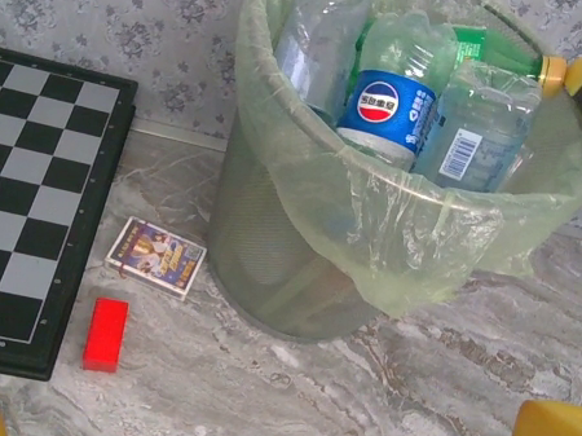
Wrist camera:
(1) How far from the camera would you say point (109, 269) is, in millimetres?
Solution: around 503 millimetres
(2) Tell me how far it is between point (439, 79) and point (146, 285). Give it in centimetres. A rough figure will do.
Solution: around 33 centimetres
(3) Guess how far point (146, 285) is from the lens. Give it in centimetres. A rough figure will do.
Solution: around 50 centimetres
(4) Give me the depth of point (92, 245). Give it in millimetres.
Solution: around 511 millimetres
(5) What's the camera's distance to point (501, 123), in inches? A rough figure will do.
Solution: around 13 inches
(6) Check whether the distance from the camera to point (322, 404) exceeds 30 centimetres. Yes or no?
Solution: yes
